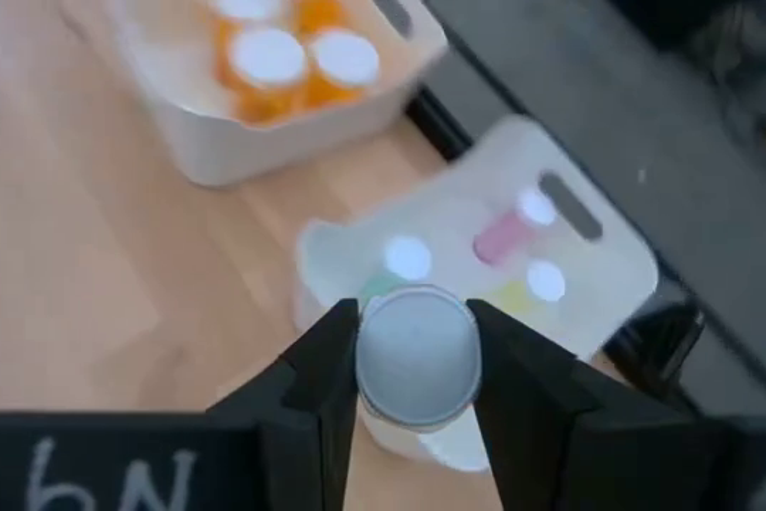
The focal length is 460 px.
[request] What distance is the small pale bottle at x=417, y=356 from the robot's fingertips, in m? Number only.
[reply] 0.015
